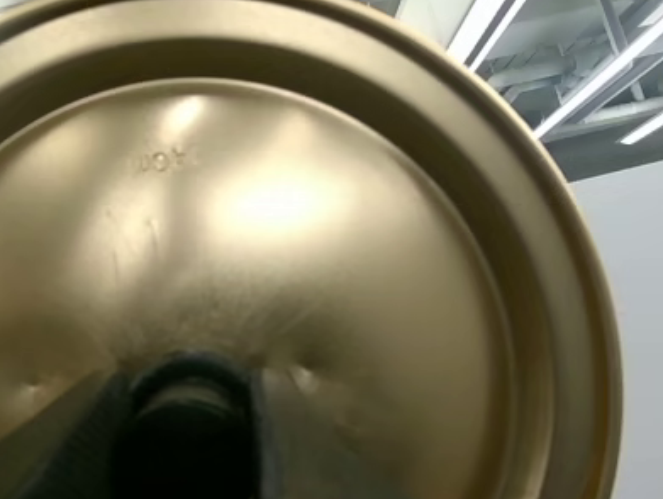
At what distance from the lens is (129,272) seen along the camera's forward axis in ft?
0.45

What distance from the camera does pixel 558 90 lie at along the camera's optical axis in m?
4.58

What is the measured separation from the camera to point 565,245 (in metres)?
0.15

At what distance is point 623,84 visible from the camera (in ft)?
14.92

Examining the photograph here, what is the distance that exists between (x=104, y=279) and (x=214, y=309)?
24 millimetres

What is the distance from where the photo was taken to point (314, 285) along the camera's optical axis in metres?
0.14

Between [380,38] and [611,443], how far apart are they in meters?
0.10

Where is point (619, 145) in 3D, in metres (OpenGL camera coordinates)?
(2.130, 0.782, -5.114)

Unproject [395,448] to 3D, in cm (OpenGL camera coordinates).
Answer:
(1.4, -4.3, -14.6)

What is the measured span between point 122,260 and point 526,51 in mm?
4567

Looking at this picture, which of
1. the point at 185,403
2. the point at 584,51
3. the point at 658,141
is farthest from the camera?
the point at 658,141

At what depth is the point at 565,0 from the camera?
3.87 metres

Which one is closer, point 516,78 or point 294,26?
point 294,26

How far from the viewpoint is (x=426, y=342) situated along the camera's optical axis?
0.15m

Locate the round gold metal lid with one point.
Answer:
[219,182]

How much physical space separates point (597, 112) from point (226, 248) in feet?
16.76

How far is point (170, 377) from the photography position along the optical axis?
124 mm

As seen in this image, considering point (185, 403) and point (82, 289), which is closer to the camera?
point (185, 403)
